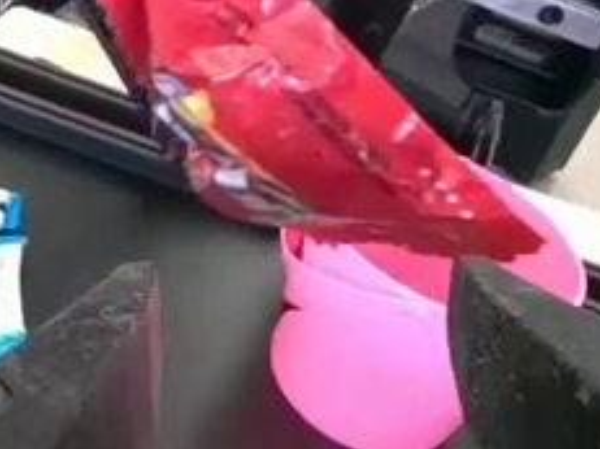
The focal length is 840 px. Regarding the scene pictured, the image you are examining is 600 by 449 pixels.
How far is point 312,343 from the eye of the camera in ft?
1.411

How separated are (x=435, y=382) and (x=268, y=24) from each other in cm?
32.6

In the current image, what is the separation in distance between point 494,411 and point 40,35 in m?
0.660

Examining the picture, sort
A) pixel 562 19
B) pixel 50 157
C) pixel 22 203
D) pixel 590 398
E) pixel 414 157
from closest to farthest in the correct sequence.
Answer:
pixel 590 398 → pixel 414 157 → pixel 562 19 → pixel 22 203 → pixel 50 157

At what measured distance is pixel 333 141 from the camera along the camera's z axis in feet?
0.367

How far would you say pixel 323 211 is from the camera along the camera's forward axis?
120mm

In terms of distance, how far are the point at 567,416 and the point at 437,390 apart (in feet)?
1.121

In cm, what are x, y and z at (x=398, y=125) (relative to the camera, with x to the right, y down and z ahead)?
(1.3, -1.3, 11.2)

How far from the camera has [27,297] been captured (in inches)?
17.93

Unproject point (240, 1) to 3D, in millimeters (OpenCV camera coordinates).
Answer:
(-8, -29, 106)

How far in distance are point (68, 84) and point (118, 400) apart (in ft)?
1.854

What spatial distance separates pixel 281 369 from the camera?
0.463 m

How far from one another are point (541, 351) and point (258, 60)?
0.163ft

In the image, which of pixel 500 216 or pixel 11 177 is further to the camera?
pixel 11 177

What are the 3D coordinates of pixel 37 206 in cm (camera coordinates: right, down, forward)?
(-16.6, -1.2, 52.0)

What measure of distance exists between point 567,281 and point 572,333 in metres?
0.366

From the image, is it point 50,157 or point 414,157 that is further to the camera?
point 50,157

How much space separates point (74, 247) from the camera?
0.501 m

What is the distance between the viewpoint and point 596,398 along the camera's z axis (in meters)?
0.075

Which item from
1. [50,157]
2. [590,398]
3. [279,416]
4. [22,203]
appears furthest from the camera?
[50,157]

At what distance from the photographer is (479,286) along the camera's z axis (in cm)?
9.8

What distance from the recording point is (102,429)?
0.078 m
